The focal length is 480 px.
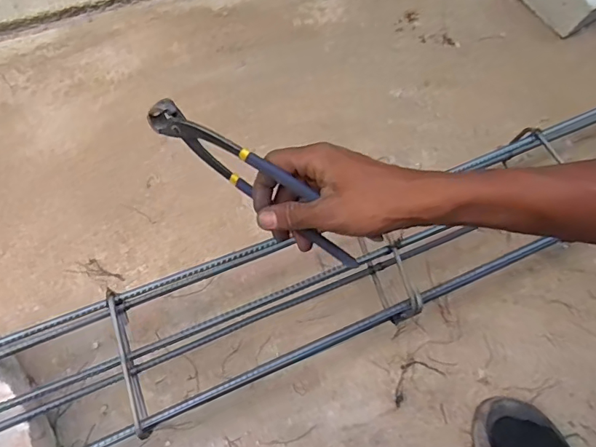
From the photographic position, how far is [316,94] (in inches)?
30.56

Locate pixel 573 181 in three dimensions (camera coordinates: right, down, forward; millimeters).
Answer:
(174, -28, 340)

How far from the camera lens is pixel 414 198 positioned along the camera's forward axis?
14.04 inches

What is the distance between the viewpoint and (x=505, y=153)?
70.0 cm

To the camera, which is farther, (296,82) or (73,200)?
(296,82)

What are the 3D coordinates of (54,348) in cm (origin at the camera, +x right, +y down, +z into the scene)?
(-30.1, 15.3, 56.7)

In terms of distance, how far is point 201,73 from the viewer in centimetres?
75.1

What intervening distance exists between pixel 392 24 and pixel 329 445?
663 mm

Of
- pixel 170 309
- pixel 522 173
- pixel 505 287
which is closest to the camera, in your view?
pixel 522 173

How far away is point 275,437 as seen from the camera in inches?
22.96

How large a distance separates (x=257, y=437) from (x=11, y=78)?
63.1 cm

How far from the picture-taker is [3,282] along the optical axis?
1.920 feet

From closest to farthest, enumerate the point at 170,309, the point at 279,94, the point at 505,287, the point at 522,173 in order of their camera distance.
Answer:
the point at 522,173 → the point at 170,309 → the point at 505,287 → the point at 279,94

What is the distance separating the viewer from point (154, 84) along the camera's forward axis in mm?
731

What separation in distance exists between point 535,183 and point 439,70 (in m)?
0.523

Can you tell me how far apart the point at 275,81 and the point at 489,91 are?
0.339 meters

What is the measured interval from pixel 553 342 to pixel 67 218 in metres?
0.661

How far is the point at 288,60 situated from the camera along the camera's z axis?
78.5 cm

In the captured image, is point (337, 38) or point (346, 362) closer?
point (346, 362)

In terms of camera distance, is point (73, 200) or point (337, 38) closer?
point (73, 200)

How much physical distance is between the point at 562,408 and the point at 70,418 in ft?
1.936

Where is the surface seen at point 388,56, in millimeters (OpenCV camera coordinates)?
(145, -278, 821)

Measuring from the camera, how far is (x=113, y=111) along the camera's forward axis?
70.1 centimetres
